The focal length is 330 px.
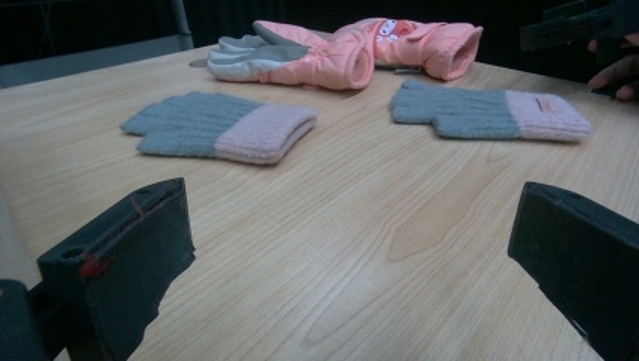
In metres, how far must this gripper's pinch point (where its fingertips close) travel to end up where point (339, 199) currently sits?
0.094

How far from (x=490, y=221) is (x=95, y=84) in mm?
441

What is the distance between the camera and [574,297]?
71mm

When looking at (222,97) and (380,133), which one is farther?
(222,97)

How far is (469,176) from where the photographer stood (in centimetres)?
22.5

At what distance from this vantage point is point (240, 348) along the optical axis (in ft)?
0.426

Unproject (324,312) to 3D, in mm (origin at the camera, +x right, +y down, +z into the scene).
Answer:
(2, 57, 143)

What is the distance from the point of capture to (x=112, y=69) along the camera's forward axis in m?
0.437

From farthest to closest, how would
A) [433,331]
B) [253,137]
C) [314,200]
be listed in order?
[253,137] > [314,200] > [433,331]

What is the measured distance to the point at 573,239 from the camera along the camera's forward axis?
0.230 ft

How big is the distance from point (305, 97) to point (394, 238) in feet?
0.707

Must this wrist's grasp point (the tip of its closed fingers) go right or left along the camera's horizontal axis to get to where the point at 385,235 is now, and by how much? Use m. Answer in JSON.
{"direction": "right", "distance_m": 0.026}

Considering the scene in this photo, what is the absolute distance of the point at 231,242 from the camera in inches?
6.94

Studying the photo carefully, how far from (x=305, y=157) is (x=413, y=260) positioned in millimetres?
117

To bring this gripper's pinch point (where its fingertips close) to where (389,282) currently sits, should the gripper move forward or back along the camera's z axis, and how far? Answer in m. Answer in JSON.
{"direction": "forward", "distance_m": 0.042}

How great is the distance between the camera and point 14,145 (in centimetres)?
26.9

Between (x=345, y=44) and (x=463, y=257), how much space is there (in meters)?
0.258

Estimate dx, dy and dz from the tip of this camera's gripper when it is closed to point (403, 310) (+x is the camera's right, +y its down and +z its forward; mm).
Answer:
(27, 50, 29)

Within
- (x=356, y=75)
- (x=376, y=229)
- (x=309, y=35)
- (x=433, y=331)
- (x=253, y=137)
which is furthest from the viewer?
(x=309, y=35)

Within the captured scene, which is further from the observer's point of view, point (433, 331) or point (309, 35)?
point (309, 35)

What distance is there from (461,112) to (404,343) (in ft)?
0.735

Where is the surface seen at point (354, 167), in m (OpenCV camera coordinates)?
(0.025, -0.010, 0.236)

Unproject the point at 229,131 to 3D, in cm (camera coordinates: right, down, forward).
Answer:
(-6.9, -3.8, 25.2)

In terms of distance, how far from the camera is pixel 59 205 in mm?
204

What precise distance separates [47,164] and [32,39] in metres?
1.401

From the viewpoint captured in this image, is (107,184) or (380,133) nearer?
(107,184)

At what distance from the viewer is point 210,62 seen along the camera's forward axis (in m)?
0.385
